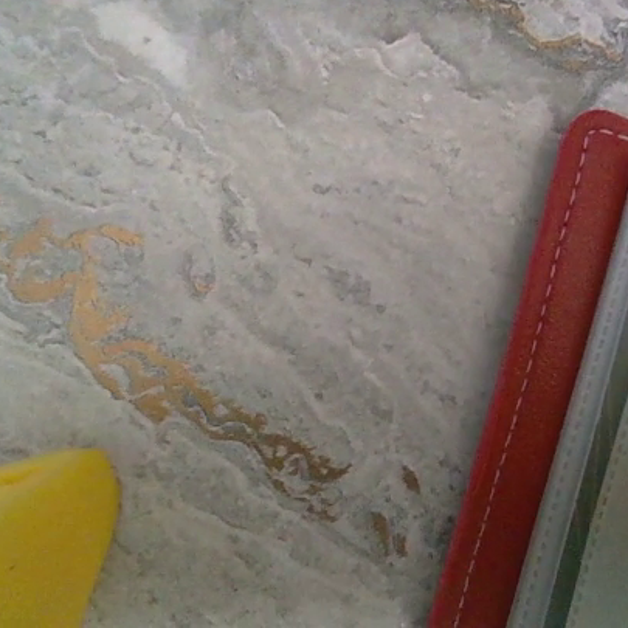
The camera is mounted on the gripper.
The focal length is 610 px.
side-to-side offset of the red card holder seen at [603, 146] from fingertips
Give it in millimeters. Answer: 31 millimeters right
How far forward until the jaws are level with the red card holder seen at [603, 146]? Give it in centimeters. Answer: 2.9 centimeters
